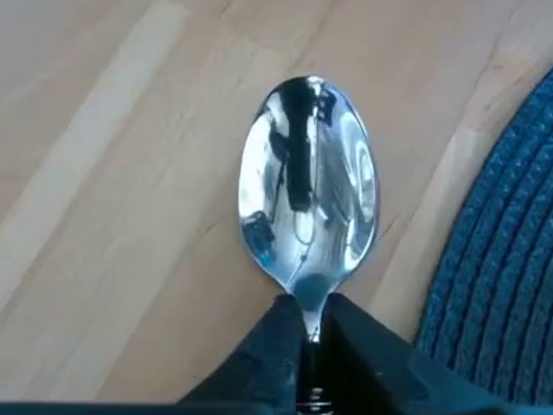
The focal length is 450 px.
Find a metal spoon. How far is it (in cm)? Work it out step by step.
Position in the image: (307, 181)
Edge pixels: (308, 77), (308, 336)
Apparent size = 336 − 77 = 259 px
Real size ≈ 5.9 cm
Depth = focal length × real size ÷ apparent size = 450 × 5.9 ÷ 259 = 10.3 cm
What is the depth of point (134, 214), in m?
0.109
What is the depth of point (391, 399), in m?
0.060
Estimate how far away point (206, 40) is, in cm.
11.6
